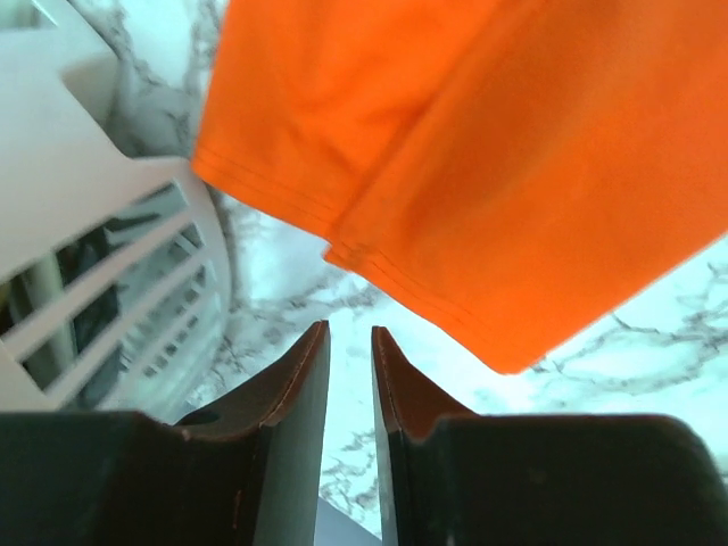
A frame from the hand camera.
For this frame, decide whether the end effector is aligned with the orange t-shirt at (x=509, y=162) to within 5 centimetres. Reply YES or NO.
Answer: NO.
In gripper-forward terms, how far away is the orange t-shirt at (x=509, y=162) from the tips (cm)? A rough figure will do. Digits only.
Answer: 6
